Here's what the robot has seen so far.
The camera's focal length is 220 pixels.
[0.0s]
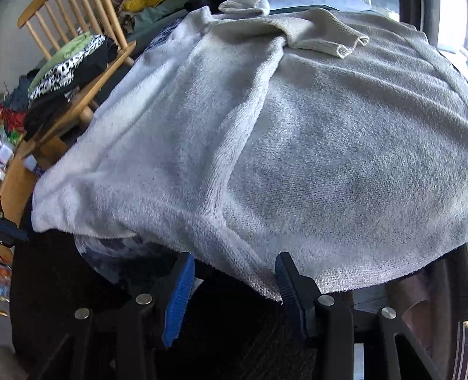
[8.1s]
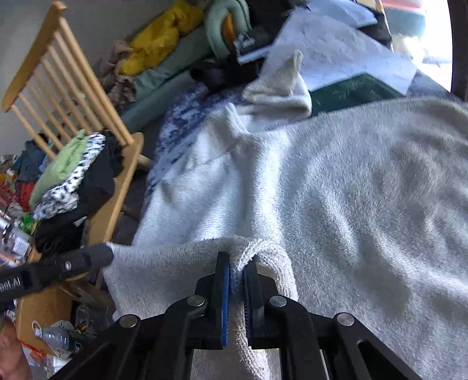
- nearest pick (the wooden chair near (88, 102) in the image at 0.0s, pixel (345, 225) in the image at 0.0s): pixel (345, 225) in the image at 0.0s
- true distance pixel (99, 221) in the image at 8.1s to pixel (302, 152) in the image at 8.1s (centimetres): 38
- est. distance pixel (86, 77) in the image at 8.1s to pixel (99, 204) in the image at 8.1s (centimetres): 30
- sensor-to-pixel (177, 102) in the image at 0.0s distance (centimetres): 23
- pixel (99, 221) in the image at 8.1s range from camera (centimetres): 36
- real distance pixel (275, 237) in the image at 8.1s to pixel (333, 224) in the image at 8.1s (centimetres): 6
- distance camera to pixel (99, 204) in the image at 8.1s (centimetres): 38
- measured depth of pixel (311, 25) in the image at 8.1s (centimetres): 31
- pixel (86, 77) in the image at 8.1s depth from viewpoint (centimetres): 35
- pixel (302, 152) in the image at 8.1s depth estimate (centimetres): 26
